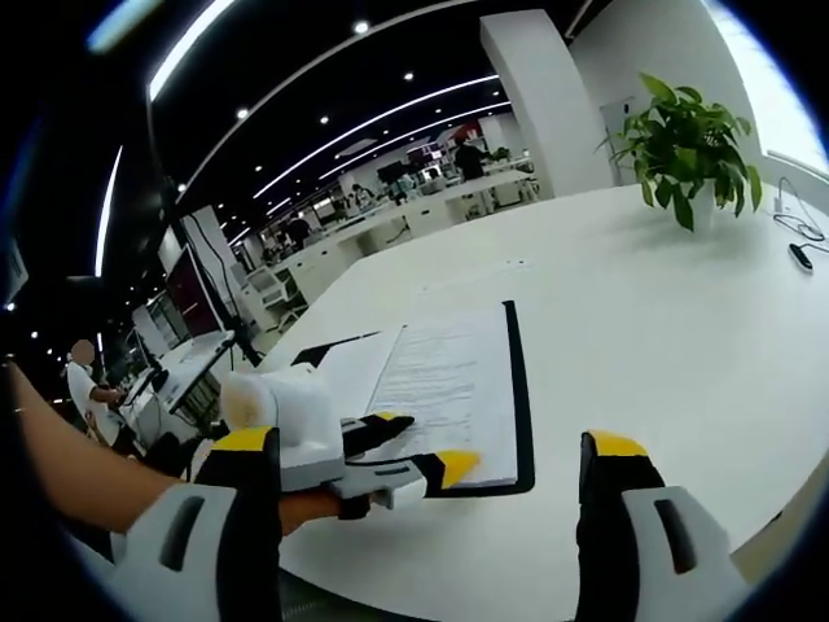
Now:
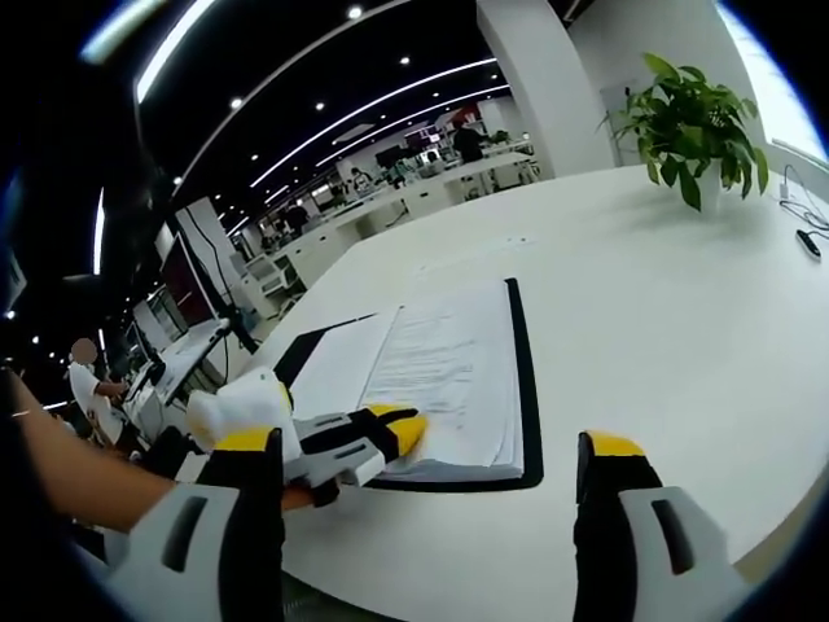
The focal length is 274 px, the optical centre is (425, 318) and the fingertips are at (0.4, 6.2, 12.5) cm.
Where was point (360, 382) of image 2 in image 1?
[365, 397]
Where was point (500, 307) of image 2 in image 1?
[498, 329]
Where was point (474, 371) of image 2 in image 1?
[475, 390]
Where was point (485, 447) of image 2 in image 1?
[485, 459]
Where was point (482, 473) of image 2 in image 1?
[480, 481]
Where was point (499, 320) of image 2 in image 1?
[497, 341]
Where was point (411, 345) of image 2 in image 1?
[414, 362]
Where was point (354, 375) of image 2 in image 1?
[359, 389]
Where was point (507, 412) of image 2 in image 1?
[504, 428]
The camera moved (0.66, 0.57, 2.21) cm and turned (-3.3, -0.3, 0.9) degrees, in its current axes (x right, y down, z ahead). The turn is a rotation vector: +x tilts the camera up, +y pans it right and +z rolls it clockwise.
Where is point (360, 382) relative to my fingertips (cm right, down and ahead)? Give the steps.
Same point in image 1: (365, 397)
Lens distortion: small
With the camera's turn undone = (365, 397) rotated by (3.3, 0.3, -0.9) degrees = (368, 381)
Parallax in x = 368 - 360 = 8 px, too small to triangulate
Depth by eye: about 34.5 cm
Right of the camera: about -8.4 cm
Down from the camera: about 8.4 cm
Offset = (right, down, depth) - fingertips = (-8.4, 8.4, 34.5) - (0.4, 6.2, 12.5) = (-8.8, 2.2, 22.0) cm
Between the fingers? no
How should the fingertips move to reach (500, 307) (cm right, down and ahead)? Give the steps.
Same point in image 1: (498, 329)
Lens distortion: small
With the camera's turn undone = (498, 329) rotated by (3.3, 0.3, -0.9) degrees = (500, 312)
Parallax in y = 312 - 307 = 5 px, too small to triangulate
Depth by eye: about 36.0 cm
Right of the camera: about 10.2 cm
Down from the camera: about -1.4 cm
Offset = (right, down, depth) - fingertips = (10.2, -1.4, 36.0) - (0.4, 6.2, 12.5) = (9.8, -7.6, 23.5) cm
Between the fingers? no
